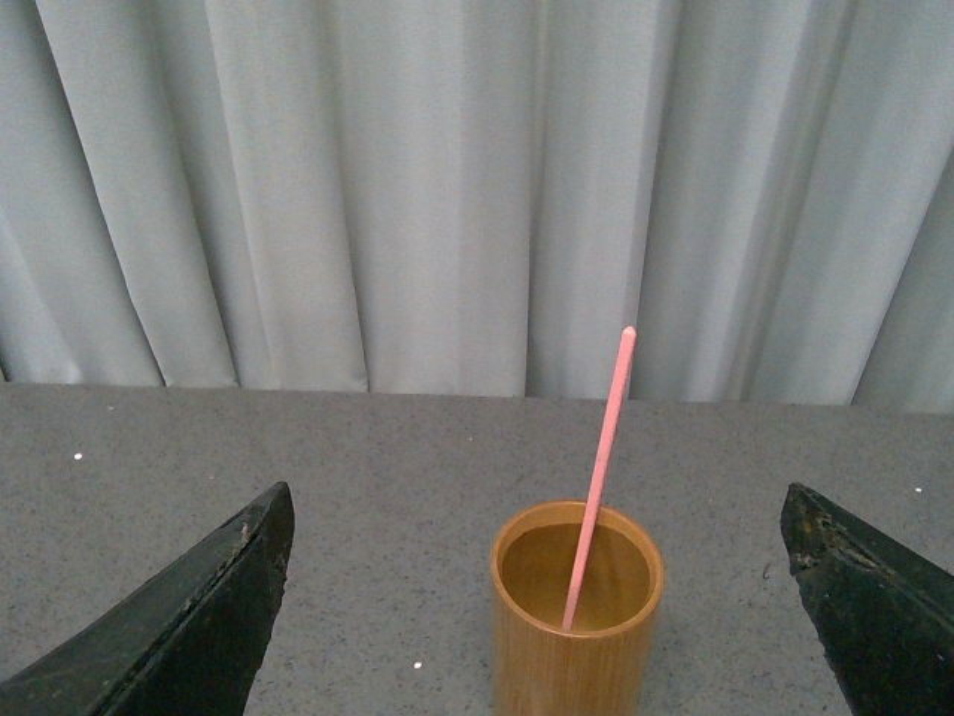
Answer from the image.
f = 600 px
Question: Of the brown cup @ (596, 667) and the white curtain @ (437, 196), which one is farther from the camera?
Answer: white curtain

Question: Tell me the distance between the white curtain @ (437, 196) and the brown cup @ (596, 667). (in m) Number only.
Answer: 0.404

